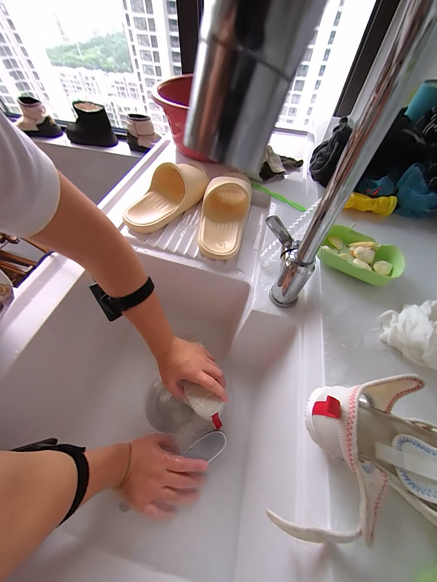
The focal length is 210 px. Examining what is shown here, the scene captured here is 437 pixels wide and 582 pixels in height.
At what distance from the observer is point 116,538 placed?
0.320 meters

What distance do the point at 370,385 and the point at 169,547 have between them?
39.3 centimetres

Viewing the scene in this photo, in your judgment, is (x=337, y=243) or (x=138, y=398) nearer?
(x=337, y=243)

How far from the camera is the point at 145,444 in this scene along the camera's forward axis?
378mm

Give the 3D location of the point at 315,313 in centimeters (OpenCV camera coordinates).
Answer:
(14.1, 3.3, 30.7)

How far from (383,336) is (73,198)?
400mm

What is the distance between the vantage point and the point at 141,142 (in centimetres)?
98.3

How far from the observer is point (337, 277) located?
327 millimetres

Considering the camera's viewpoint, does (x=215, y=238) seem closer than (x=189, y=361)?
No

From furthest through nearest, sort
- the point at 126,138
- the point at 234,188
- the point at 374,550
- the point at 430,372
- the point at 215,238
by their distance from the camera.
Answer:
the point at 126,138 → the point at 234,188 → the point at 215,238 → the point at 430,372 → the point at 374,550

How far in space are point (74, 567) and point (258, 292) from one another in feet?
1.460

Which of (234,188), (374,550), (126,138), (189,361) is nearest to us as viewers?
(374,550)

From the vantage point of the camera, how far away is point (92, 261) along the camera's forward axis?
0.844ft

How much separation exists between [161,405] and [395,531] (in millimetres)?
376

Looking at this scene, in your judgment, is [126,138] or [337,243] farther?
[126,138]

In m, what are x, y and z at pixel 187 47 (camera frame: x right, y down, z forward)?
(-0.111, -0.868, 0.752)

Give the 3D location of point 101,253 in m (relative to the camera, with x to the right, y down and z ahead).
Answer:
(-0.140, -0.045, 0.253)

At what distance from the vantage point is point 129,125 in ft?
3.097

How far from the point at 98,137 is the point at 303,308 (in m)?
1.291

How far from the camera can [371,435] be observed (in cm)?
19.7

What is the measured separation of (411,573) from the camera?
165 mm

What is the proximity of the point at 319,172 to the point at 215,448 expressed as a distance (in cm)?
59.6

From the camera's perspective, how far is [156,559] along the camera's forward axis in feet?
1.014
